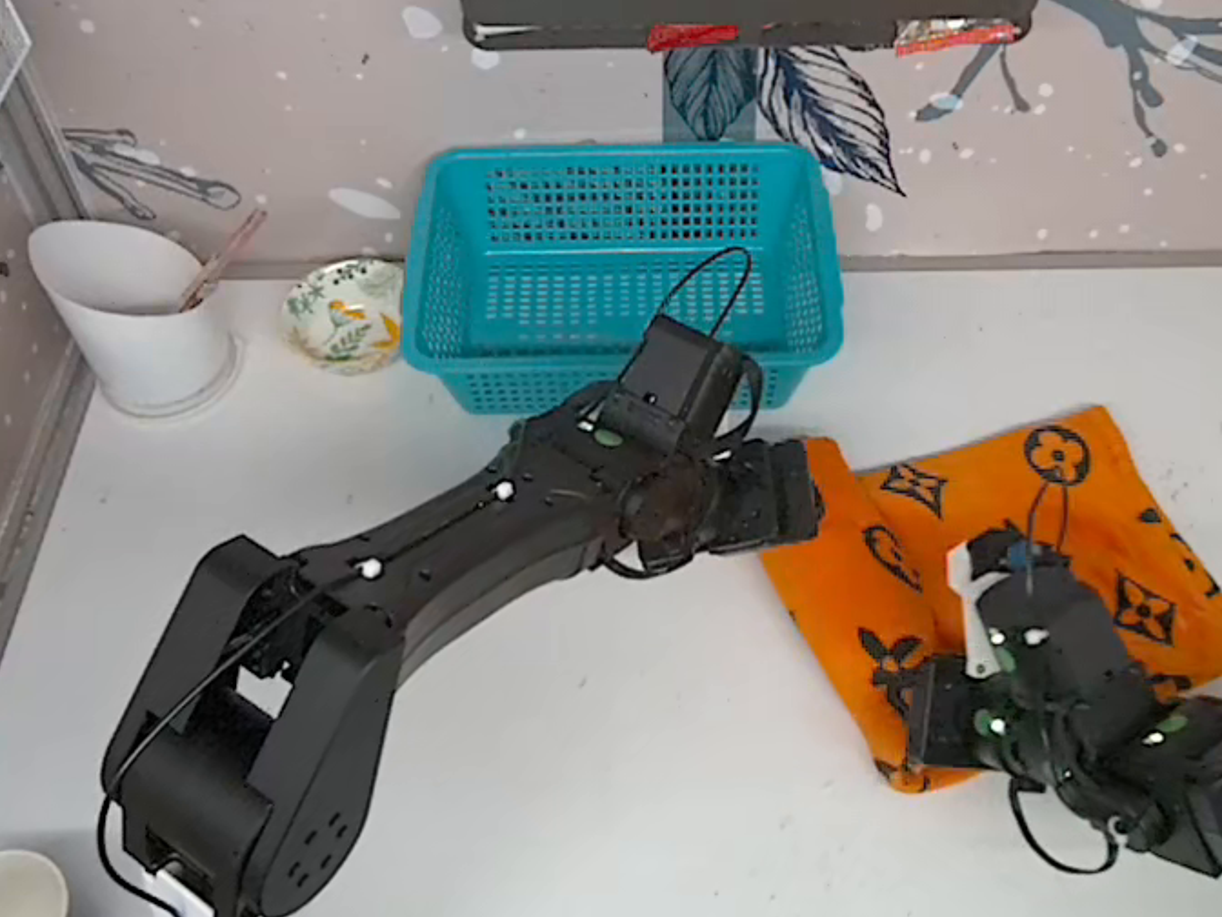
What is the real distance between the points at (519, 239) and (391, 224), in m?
0.12
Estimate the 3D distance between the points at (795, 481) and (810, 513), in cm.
2.3
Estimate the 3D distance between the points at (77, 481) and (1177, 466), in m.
0.92
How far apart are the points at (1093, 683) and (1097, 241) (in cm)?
67.4
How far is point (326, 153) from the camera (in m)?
1.19
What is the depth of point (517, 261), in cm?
123.7
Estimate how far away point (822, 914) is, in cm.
86.4
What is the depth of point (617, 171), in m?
1.21
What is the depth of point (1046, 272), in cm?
125.4
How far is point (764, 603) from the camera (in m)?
0.99
